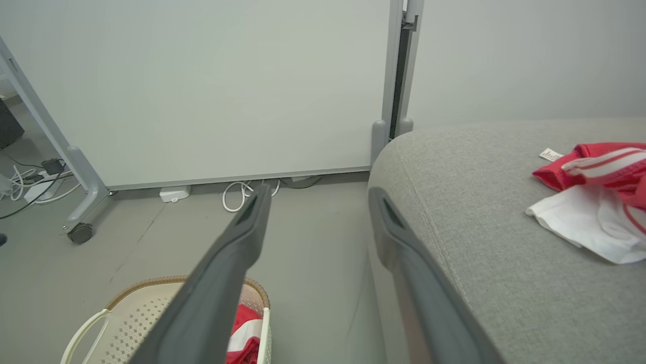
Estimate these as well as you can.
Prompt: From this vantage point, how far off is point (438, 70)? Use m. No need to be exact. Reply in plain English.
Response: Looks like 0.64 meters.

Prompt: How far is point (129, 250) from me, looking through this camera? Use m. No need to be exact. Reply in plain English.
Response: Point (129, 250) sits about 0.70 meters away.

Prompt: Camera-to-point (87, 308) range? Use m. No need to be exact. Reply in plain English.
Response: About 0.56 meters from the camera.

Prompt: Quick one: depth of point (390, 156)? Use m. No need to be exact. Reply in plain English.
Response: 0.42 meters or so.

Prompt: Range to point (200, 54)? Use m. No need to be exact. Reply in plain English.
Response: Its depth is about 0.60 meters.

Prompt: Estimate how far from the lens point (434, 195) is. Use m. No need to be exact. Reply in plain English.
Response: That's 0.30 meters.

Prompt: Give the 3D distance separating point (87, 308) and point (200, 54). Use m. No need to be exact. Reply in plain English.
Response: Looks like 0.67 meters.

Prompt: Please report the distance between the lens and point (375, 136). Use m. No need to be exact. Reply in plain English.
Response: 0.75 meters or so.

